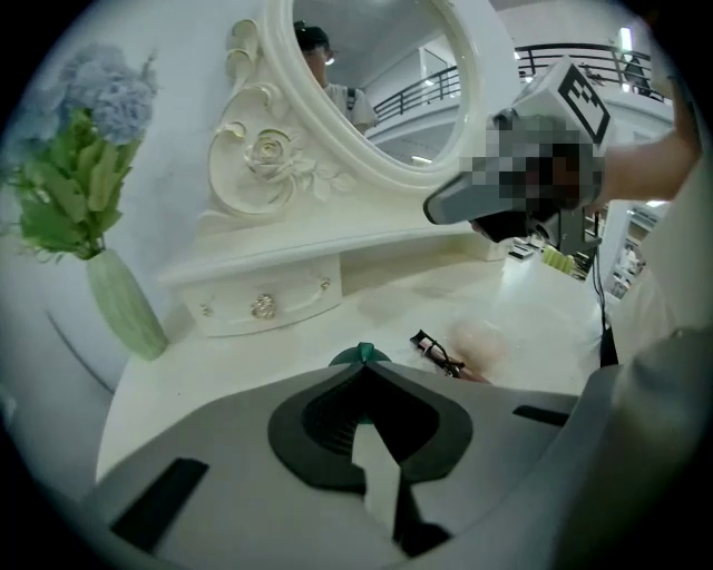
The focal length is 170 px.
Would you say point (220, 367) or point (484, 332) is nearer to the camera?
point (220, 367)

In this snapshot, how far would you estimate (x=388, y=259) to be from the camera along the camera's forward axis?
33.5 cm

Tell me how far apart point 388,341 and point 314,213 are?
0.212m

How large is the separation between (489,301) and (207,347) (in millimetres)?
391

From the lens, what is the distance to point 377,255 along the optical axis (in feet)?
1.042

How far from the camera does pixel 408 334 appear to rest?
0.579 ft

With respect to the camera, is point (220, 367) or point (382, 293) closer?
point (220, 367)

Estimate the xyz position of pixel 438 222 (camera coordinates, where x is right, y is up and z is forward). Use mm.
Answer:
(64, 48, 121)

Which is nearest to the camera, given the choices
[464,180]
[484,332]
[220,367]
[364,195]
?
[464,180]

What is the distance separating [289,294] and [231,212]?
0.153m

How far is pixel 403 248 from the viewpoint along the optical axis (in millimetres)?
337

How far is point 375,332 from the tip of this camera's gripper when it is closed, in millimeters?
70

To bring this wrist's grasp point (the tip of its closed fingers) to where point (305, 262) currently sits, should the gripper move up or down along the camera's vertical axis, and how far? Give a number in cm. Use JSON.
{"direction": "up", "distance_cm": 7.3}

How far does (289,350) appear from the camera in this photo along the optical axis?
0.501 ft

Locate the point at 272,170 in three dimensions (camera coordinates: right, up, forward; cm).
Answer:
(-11.0, 14.5, 18.2)

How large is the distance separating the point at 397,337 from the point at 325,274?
0.337 feet

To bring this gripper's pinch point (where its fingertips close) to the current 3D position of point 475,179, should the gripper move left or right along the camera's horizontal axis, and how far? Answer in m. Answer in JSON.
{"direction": "right", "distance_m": 0.074}

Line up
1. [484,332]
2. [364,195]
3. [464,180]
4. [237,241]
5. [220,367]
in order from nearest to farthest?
[464,180] → [220,367] → [484,332] → [237,241] → [364,195]

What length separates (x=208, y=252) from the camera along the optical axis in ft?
0.626

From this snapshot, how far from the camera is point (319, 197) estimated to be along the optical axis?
0.241m

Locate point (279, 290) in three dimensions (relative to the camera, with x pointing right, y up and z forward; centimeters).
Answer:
(-7.6, -0.8, 15.5)

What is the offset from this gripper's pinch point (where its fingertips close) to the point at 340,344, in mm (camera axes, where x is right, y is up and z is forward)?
(-25, -10, 53)

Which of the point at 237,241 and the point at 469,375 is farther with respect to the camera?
the point at 237,241

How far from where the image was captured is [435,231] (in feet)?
0.729

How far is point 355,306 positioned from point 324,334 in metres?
0.059

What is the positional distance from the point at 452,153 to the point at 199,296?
53.8cm

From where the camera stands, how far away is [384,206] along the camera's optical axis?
29.4 centimetres
